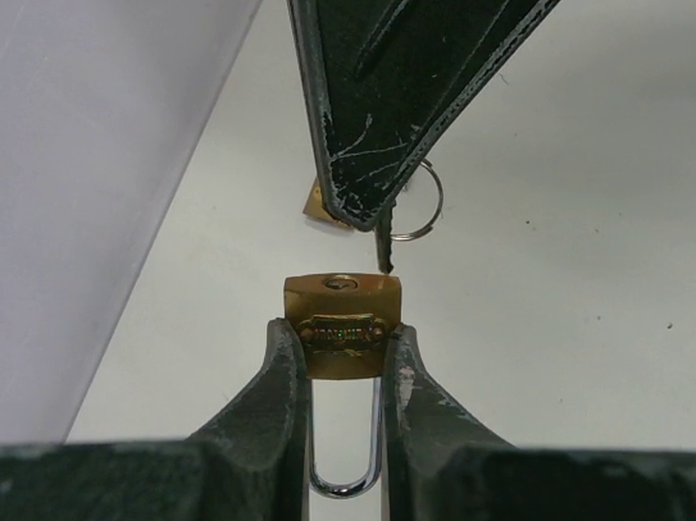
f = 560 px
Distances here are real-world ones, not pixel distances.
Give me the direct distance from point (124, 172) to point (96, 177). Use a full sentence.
The segment joining point (124, 172) and point (96, 177) has a length of 36 millimeters.

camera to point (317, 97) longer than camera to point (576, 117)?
No.

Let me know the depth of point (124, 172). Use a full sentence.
In camera coordinates, point (124, 172) has a depth of 723 millimeters.

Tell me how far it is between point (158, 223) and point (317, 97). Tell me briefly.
Straight-line distance, point (158, 223) to point (317, 97): 694 millimeters.

